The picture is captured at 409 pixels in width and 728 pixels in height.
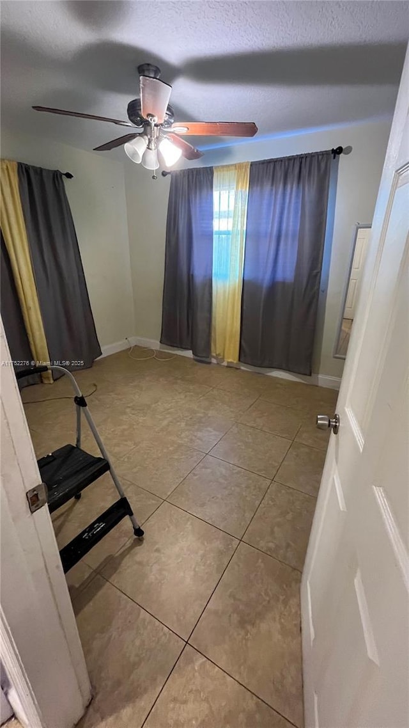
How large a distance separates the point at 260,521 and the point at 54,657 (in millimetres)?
1137

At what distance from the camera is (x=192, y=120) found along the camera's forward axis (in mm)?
2406

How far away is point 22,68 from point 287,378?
328cm

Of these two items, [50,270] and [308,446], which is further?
[50,270]

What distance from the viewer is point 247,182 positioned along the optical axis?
2.90m

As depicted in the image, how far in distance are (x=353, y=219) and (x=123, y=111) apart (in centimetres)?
214

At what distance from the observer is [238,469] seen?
204 cm

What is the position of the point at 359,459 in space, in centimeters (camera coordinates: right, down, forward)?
(38, 23, 70)

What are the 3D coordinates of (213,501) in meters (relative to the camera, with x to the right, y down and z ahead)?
(0.06, 0.85, 1.78)

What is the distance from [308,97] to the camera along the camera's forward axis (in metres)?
2.00

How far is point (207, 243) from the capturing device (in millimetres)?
3289

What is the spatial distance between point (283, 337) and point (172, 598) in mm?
2543

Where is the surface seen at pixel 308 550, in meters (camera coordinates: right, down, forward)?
(0.46, 0.81, 1.25)

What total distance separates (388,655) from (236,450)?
180cm

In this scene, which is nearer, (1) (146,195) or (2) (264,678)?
(2) (264,678)

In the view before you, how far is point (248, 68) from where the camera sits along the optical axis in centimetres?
169

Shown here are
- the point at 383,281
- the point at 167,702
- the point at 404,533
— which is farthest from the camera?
the point at 167,702

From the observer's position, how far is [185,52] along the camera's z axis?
156cm

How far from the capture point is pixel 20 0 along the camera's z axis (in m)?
1.23

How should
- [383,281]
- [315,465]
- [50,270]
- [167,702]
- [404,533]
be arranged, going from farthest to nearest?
[50,270], [315,465], [167,702], [383,281], [404,533]

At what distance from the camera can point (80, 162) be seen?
3188 millimetres

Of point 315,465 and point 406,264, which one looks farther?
point 315,465

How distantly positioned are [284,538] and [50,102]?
3315 mm
